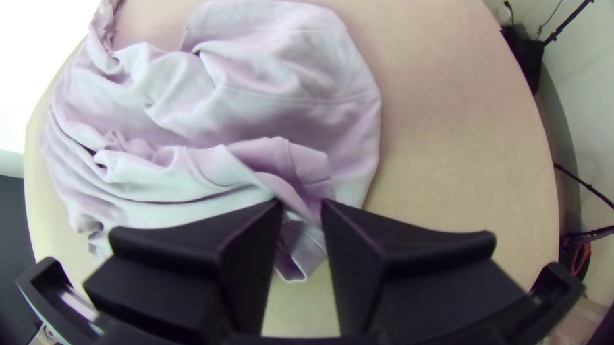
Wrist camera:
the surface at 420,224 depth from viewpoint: 15.4 cm.
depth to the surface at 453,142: 15.1 cm.
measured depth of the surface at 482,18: 14.4 cm.
